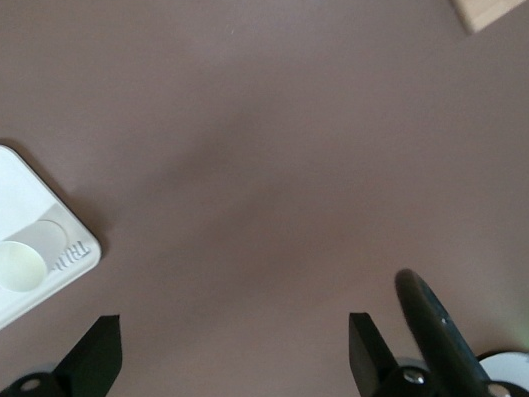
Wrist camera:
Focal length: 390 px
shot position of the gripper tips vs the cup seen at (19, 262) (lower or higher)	lower
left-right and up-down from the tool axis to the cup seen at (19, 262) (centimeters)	left by 29.5, then down by 8.6
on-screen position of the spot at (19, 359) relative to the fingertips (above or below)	below
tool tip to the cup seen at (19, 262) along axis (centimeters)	32.4
